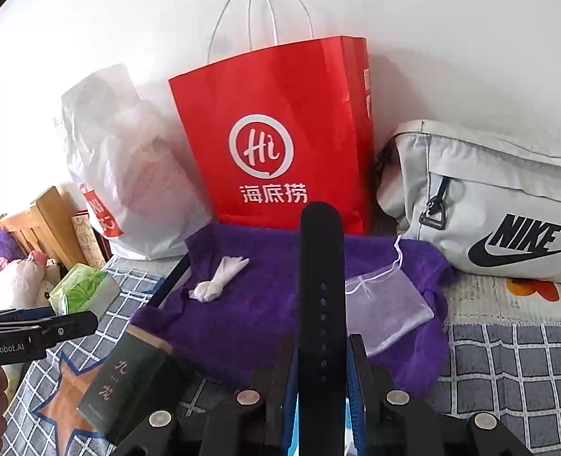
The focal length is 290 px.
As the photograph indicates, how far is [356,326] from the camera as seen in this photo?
0.279m

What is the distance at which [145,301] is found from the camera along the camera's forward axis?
401 millimetres

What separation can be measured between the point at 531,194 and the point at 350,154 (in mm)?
214

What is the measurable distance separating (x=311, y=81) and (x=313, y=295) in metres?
0.246

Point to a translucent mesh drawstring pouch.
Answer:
(385, 308)

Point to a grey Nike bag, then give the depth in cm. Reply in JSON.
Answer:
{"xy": [513, 212], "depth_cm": 23.9}

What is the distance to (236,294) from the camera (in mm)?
362

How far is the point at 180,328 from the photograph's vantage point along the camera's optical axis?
333 millimetres

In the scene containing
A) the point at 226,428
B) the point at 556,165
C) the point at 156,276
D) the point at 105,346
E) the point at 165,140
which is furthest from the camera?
the point at 165,140

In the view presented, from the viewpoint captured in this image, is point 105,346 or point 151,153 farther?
point 151,153

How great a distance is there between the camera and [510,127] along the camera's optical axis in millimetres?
303

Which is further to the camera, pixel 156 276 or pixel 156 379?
pixel 156 276

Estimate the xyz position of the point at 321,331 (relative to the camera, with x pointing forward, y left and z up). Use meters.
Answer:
(0.102, -0.015, -0.038)

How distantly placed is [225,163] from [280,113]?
11.1 centimetres

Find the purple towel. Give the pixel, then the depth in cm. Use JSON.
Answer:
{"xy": [242, 319], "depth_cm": 32.5}

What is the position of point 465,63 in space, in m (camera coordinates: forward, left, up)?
(0.287, -0.235, 0.237)

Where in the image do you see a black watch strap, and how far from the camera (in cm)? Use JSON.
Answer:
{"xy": [321, 325], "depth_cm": 10.3}

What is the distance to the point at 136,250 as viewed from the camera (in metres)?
0.447

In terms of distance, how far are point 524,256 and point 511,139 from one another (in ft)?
0.457

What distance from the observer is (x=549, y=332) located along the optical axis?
7.82 inches

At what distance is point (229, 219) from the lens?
445mm
